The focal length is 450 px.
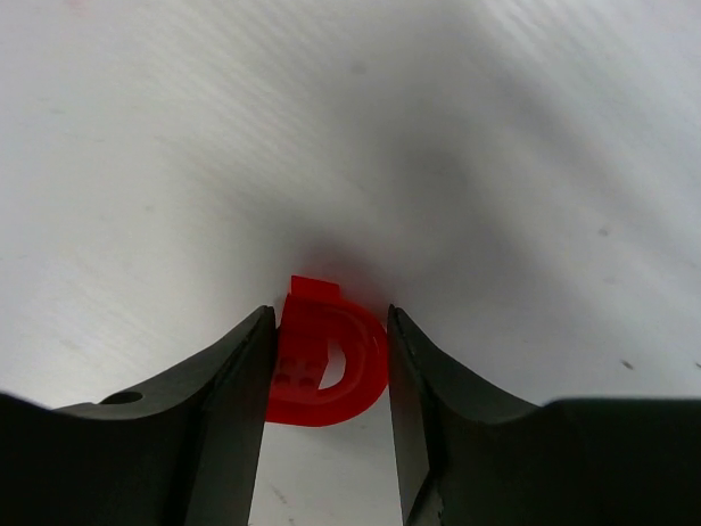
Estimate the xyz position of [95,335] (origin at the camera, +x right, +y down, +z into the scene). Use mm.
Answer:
(-104, 29, 179)

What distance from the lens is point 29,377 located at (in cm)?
19.9

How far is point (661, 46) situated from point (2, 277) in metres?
0.225

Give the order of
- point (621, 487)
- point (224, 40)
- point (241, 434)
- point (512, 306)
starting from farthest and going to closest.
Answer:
point (512, 306) → point (224, 40) → point (241, 434) → point (621, 487)

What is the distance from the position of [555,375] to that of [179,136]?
146 mm

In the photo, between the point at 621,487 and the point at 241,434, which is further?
the point at 241,434

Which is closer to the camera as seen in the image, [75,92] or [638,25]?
[638,25]

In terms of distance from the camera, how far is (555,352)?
0.150 meters

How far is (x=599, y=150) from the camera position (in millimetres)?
116

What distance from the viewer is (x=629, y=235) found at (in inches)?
4.97

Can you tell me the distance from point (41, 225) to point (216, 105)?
0.083 m

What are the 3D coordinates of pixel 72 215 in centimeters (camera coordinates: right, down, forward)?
(-9.5, -1.6, 15.2)

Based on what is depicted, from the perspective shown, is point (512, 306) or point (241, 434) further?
point (512, 306)

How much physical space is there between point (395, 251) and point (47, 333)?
15.0cm

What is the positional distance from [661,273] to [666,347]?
0.029m

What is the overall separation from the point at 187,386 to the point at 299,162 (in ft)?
0.239

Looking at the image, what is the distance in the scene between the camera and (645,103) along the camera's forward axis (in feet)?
0.359

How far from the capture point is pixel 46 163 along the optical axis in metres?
0.143

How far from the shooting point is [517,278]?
138mm

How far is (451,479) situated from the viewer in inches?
2.22

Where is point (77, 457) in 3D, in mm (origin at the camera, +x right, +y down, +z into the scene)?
(-27, 19, 44)

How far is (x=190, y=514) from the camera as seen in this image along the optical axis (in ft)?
0.228

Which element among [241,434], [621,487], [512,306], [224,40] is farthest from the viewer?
[512,306]
